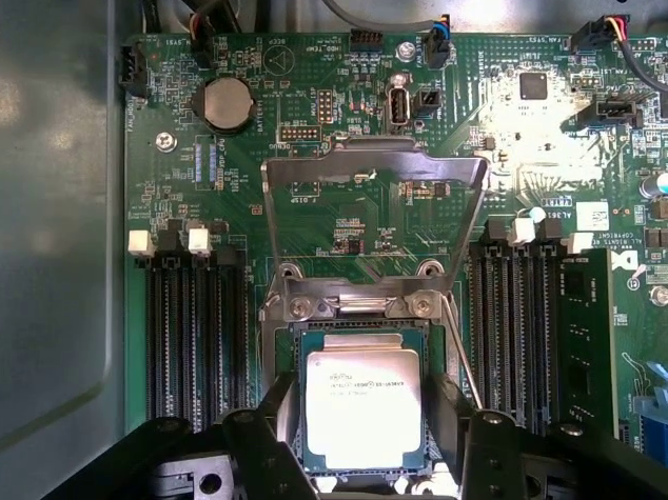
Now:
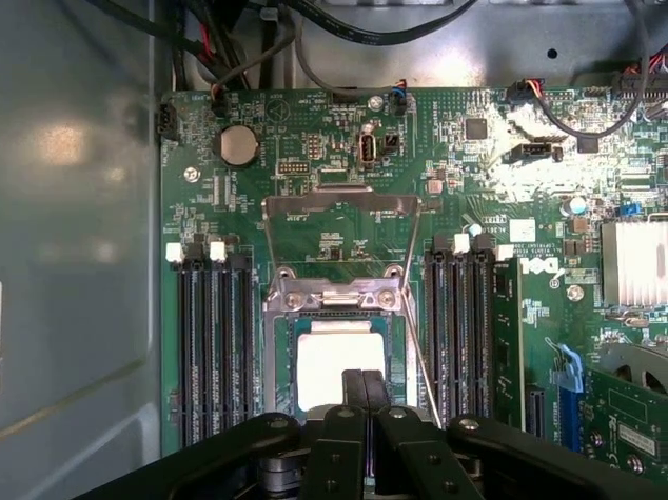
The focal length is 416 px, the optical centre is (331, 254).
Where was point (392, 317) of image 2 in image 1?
[429, 328]
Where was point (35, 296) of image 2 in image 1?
out of view
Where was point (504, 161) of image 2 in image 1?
[568, 128]
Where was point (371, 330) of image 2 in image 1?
[402, 345]
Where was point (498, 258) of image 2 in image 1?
[572, 250]
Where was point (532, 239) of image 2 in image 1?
[605, 227]
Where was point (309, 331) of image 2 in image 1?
[321, 347]
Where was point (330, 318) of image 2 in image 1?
[348, 330]
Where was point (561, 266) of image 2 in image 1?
[641, 262]
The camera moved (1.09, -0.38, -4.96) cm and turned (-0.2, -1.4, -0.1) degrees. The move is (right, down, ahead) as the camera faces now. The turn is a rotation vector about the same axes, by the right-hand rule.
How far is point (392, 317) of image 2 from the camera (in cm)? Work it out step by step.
Match in image 1: (429, 328)
Lens distortion: small
Without the rotation = (429, 328) rotated by (0.2, 1.4, 0.1) degrees = (440, 327)
Disparity in x = 440 - 392 = 48 px
Pixels from centre = 440 - 331 = 109 px
Depth = (focal length · move right - pixels from centre · move ahead) / disparity = (416 · 1.09 - 109 · (-4.96)) / 48 = (453.44 - (-540.64)) / 48 = 994.08 / 48 = 20.7 cm
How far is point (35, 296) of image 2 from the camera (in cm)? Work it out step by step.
Match in image 1: out of view, so can't triangulate
Estimated depth ≈ 12.4 cm
